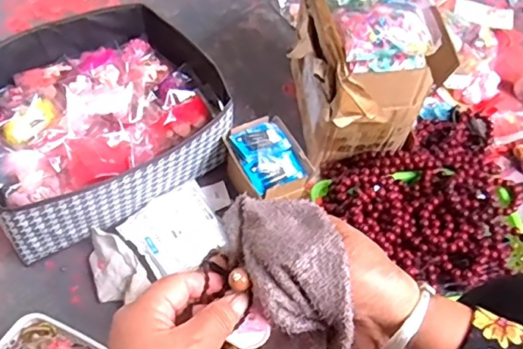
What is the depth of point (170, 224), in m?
0.897
